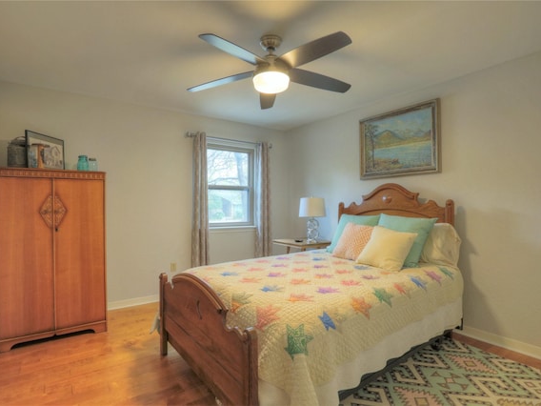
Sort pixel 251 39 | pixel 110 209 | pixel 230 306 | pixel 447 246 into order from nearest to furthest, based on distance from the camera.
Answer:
pixel 230 306 < pixel 251 39 < pixel 447 246 < pixel 110 209

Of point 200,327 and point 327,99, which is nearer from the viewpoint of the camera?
point 200,327

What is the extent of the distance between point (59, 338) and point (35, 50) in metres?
2.45

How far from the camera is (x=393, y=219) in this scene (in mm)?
2983

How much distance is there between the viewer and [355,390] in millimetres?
1758

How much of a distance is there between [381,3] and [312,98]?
65.0 inches

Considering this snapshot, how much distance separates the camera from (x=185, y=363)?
2.28 m

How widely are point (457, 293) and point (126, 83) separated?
142 inches

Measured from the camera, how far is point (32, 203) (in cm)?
257

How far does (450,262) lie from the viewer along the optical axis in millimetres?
2671

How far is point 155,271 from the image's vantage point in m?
3.73

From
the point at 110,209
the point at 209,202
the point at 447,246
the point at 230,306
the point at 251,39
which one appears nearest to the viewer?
the point at 230,306

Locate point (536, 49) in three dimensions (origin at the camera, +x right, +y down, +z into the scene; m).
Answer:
(2.08, -1.20, 2.36)

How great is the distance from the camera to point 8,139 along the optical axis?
2.91m

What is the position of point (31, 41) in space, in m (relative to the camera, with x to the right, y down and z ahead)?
(-1.77, -1.20, 2.21)

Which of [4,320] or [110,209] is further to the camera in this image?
[110,209]

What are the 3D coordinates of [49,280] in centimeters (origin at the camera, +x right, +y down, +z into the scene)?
(-195, 68, 263)

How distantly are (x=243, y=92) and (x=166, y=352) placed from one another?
102 inches

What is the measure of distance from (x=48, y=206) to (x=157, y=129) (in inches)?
62.1

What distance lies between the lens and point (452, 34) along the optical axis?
216 centimetres

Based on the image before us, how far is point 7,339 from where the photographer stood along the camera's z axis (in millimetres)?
2445

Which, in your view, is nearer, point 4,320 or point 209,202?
point 4,320

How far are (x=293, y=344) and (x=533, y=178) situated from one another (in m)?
2.41
